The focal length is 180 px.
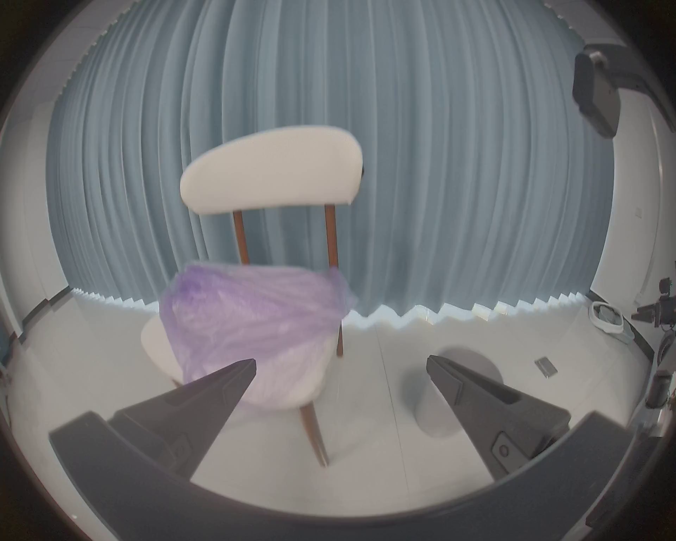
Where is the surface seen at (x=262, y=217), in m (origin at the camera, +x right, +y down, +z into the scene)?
(-0.314, -0.222, 0.703)

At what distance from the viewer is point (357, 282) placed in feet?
2.77

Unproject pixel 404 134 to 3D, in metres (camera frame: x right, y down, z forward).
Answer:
(0.257, -0.531, 0.579)

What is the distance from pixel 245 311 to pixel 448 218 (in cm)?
84.8

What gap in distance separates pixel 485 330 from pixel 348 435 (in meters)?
0.87

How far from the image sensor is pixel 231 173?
1.276ft

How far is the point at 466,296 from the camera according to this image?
87.7cm

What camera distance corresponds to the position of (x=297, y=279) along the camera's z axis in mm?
404

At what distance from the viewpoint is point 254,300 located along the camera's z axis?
1.049ft

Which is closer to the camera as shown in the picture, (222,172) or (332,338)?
(332,338)

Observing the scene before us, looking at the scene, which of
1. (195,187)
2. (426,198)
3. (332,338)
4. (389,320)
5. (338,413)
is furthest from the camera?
(389,320)

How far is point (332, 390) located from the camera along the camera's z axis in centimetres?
59.8

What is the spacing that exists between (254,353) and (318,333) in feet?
0.34

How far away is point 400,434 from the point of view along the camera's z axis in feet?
1.42

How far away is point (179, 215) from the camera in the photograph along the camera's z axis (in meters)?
0.71

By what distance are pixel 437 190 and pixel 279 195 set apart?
25.96 inches

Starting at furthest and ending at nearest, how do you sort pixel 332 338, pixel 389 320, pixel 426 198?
pixel 389 320, pixel 426 198, pixel 332 338

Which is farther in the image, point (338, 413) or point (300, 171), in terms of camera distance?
point (338, 413)

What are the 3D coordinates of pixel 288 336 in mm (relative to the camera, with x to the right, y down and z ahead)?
(-77, 101, 266)

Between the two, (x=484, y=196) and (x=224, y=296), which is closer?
(x=224, y=296)

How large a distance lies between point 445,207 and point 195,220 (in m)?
1.14

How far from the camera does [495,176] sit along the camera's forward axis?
24.02 inches

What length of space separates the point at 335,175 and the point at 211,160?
0.34 meters
